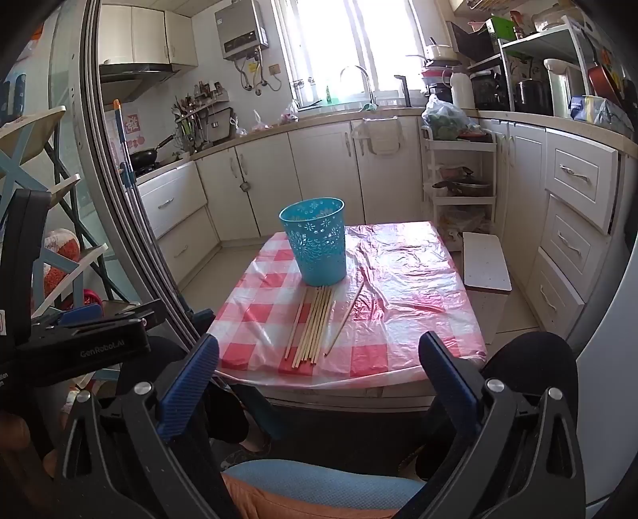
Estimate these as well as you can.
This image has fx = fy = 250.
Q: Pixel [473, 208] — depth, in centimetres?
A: 114.8 centimetres
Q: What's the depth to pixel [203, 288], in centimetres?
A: 143.1 centimetres
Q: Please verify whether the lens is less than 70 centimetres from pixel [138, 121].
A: no
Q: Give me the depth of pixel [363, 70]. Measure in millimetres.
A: 1241 millimetres
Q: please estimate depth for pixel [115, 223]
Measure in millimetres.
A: 440 millimetres
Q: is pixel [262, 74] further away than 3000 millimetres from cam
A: no
